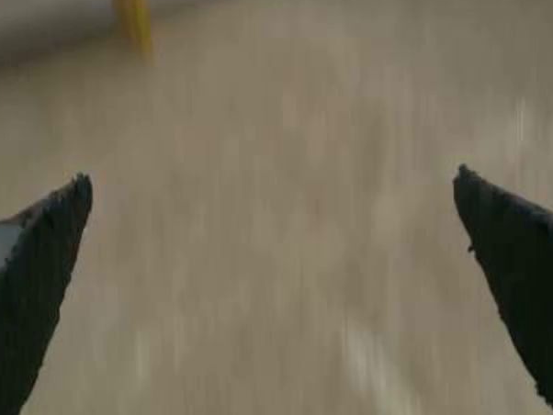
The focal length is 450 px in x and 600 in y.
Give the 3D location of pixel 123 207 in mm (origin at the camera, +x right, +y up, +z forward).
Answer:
(-325, 0, 926)

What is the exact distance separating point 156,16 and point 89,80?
0.442m

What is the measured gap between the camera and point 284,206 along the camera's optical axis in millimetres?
882

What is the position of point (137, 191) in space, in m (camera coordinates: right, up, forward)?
(-0.308, 0.027, 0.965)

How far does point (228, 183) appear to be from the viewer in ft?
3.110

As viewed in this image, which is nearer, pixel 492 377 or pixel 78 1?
pixel 492 377

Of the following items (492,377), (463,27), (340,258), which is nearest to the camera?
(492,377)

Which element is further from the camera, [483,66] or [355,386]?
[483,66]

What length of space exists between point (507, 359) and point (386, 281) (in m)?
0.182

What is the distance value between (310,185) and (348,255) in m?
0.183

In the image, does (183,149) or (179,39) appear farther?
(179,39)

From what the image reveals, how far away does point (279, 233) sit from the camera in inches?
32.48

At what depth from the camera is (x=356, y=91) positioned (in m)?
1.168

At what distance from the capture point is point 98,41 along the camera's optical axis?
168.0 centimetres

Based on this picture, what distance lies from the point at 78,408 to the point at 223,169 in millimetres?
492

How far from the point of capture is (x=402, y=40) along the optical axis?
134.7cm

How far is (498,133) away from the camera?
0.972 meters

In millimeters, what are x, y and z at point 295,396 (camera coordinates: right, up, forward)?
(24, -188, 605)

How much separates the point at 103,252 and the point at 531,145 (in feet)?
2.817

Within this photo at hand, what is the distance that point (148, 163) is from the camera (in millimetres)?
1037

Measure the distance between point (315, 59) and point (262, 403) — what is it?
2.986 feet

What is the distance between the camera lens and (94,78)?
4.665 ft

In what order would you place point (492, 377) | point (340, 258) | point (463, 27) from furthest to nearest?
point (463, 27), point (340, 258), point (492, 377)
